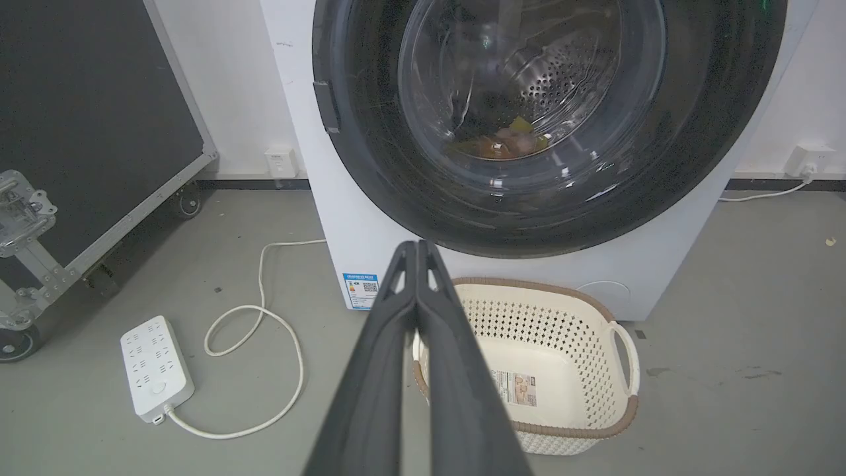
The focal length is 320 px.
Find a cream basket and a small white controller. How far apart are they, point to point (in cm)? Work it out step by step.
Cream basket: pixel (544, 328), depth ≈ 60.1 cm
Small white controller: pixel (156, 372), depth ≈ 61.1 cm
Offset in the image plane ≈ 75.6 cm
Depth offset = 61.1 - 60.1 = 1.0 cm
Total distance = √(offset in the image plane² + depth offset²) = √(75.6² + 1.0²) = 75.6 cm
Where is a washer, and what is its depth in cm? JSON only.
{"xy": [524, 129], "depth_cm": 45.0}
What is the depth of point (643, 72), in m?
0.370
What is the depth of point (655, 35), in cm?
34.3
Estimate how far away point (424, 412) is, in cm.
54.5
